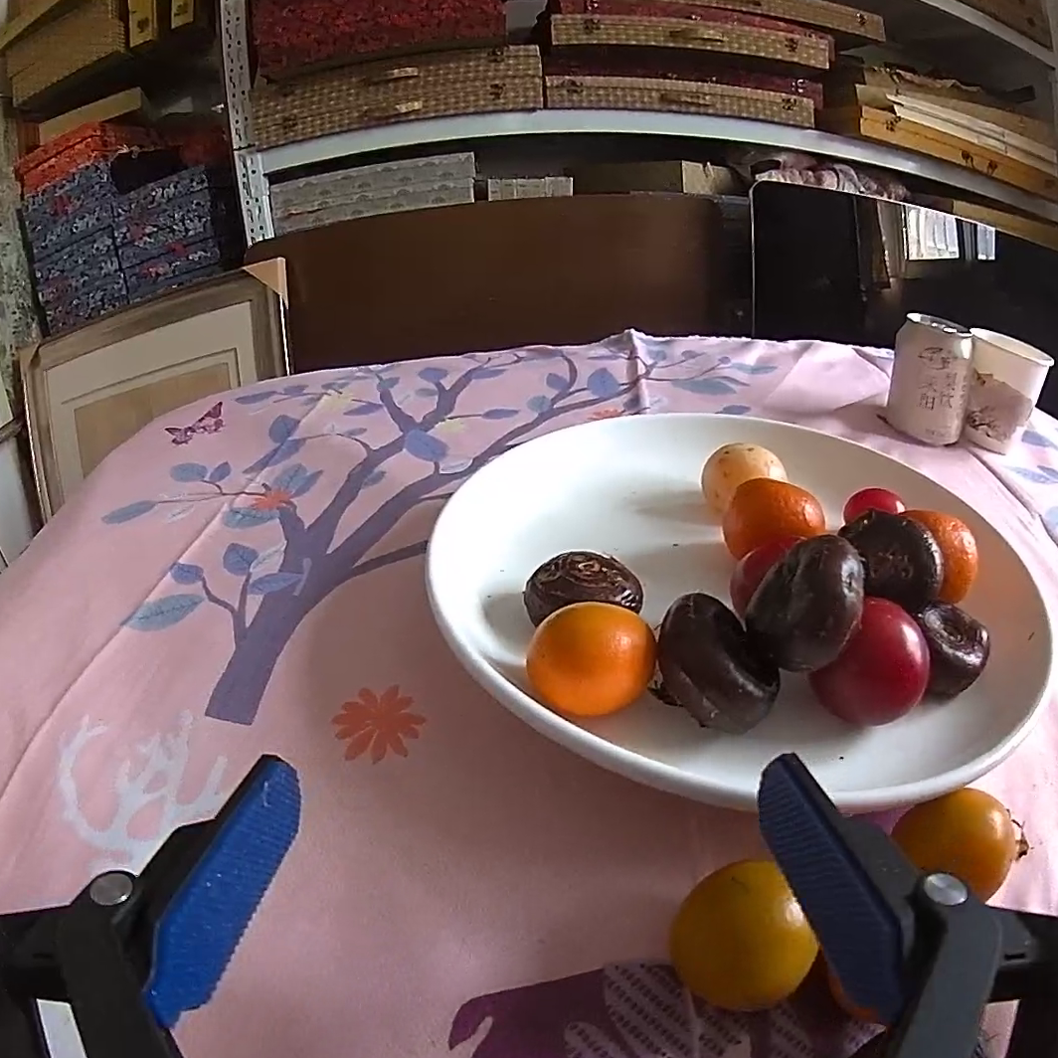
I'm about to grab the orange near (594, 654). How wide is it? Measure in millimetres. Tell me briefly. 38 millimeters or so.
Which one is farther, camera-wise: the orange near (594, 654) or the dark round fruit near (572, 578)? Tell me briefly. The dark round fruit is deeper.
